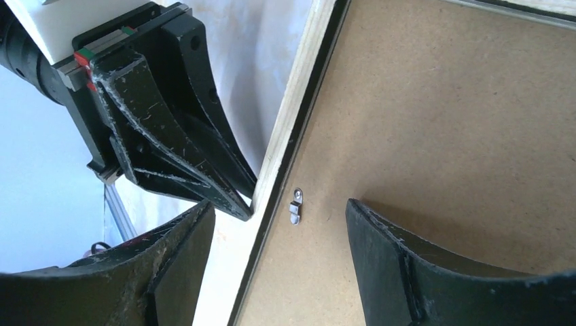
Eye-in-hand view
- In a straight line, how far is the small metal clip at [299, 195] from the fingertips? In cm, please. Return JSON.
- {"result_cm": 3.5}
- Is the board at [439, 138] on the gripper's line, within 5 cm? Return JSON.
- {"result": false}
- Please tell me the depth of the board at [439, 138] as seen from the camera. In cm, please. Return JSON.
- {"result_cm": 12.2}
